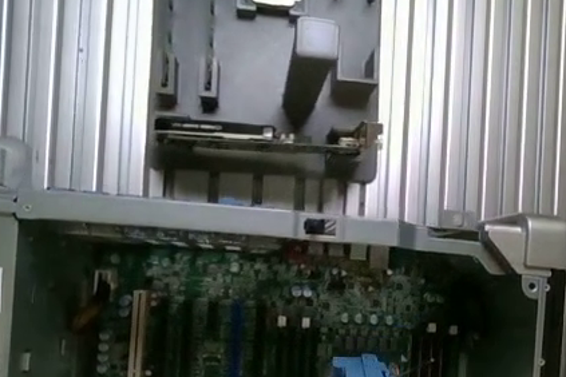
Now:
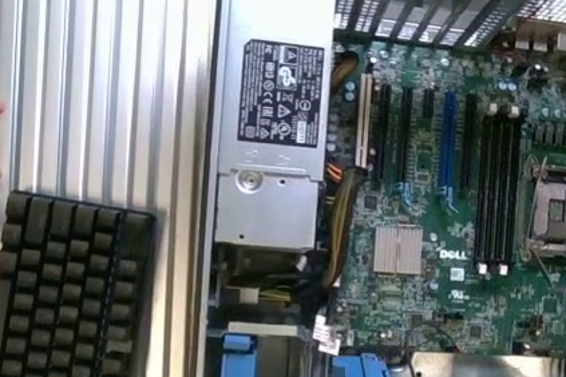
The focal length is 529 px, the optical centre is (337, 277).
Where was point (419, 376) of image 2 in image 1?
out of view
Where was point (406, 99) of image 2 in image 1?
[185, 312]
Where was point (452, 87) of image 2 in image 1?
[243, 293]
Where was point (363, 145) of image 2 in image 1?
[136, 367]
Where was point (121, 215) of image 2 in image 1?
out of view
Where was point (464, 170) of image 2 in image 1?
out of view
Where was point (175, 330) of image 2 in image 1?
out of view
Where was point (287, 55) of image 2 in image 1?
out of view
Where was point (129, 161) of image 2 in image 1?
out of view
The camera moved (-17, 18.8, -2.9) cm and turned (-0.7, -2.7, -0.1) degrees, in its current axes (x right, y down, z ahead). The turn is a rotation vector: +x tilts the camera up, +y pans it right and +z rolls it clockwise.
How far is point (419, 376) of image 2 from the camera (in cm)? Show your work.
Match in image 1: out of view, so can't triangulate
Depth ≈ 51.3 cm
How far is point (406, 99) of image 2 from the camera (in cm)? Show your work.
Match in image 1: (185, 312)
Lens distortion: small
Corrected for the turn = (185, 312) rotated by (0.7, 2.7, 0.1) degrees = (212, 305)
Shift in y = 305 - 99 = 206 px
Pixels from centre = 305 - 277 = 28 px
Depth = (focal length * move down - pixels from centre * move ahead) / shift = (529 * 18.8 - 28 * (-2.9)) / 206 = (9945.2 - (-81.2)) / 206 = 10026.4 / 206 = 48.7 cm
